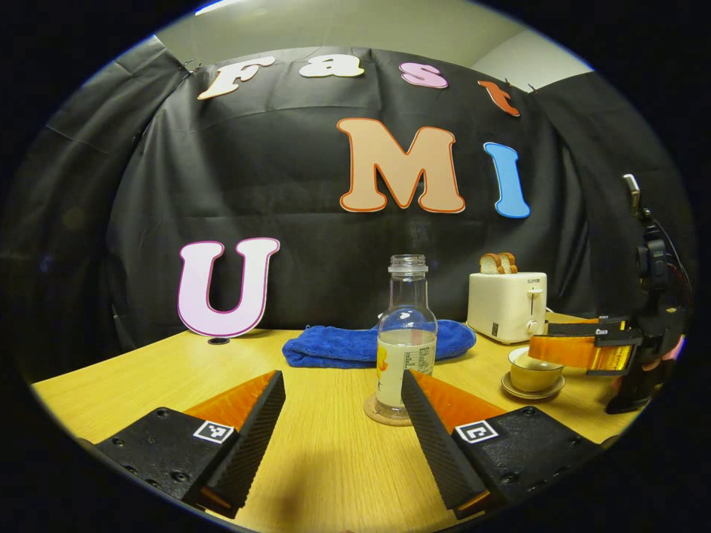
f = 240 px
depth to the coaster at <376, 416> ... 8.6 in
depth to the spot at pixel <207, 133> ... 22.5 in
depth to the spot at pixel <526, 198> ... 22.9 in
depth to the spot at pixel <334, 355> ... 14.6 in
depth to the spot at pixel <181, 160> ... 22.1 in
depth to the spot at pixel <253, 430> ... 2.9 in
